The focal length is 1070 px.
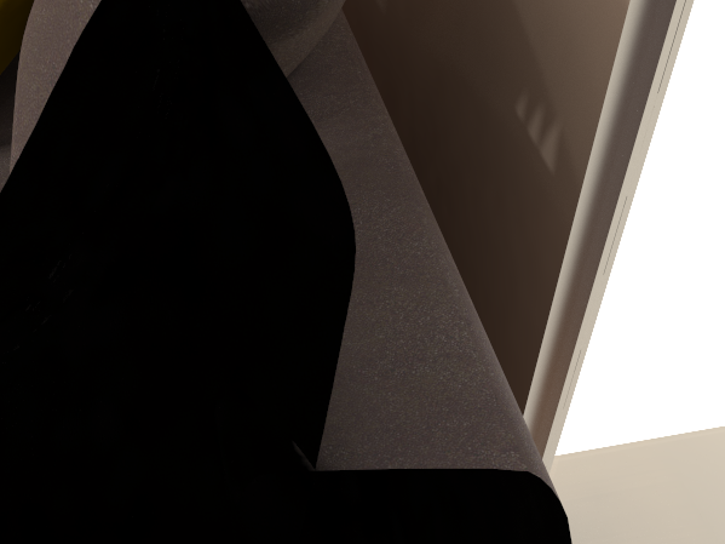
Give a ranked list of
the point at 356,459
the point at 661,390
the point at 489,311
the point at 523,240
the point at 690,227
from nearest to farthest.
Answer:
the point at 356,459 < the point at 690,227 < the point at 661,390 < the point at 523,240 < the point at 489,311

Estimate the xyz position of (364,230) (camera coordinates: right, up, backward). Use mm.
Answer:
(2, 40, -1064)

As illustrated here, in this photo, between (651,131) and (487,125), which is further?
(487,125)

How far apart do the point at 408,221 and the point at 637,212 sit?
289 mm

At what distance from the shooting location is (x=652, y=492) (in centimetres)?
127

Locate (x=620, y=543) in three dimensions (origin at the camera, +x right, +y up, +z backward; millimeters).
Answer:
(327, -345, -1380)

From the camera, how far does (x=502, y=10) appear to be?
1.41 m

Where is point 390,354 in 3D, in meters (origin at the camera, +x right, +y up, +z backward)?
(0.02, -0.07, -0.95)

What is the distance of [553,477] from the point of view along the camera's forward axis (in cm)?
158

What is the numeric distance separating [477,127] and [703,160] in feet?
1.76

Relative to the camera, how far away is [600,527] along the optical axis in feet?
4.70

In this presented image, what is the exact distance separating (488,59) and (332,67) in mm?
307

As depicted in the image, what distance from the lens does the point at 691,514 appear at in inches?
46.7

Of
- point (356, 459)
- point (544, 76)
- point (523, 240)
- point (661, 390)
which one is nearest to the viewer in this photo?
point (356, 459)

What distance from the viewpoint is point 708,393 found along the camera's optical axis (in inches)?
43.9

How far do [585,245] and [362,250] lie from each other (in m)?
0.38

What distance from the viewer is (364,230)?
1064 mm

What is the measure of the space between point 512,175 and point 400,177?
367 millimetres

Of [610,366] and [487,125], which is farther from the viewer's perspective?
[487,125]

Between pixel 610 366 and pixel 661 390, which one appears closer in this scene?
pixel 661 390

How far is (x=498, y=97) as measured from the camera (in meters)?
1.47

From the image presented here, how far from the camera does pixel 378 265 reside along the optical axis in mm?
1031

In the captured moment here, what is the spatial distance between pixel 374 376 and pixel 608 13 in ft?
1.54
